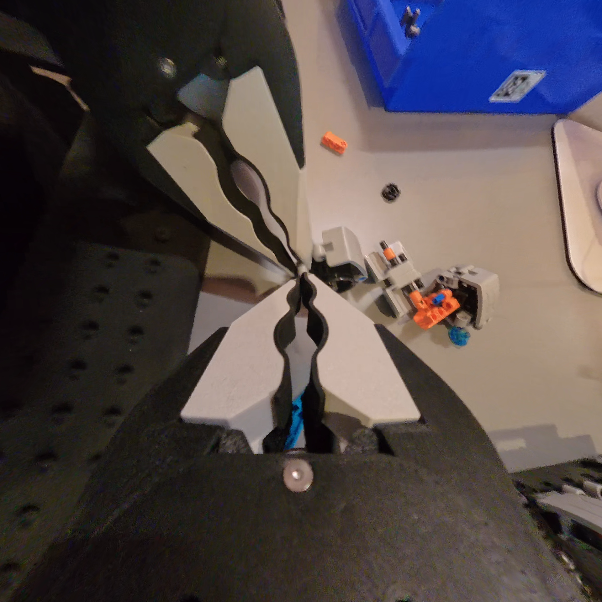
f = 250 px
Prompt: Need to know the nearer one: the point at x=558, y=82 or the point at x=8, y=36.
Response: point at x=558, y=82

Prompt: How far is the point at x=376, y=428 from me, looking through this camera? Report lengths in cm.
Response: 6.2

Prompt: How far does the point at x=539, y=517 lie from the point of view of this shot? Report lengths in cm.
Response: 13.2

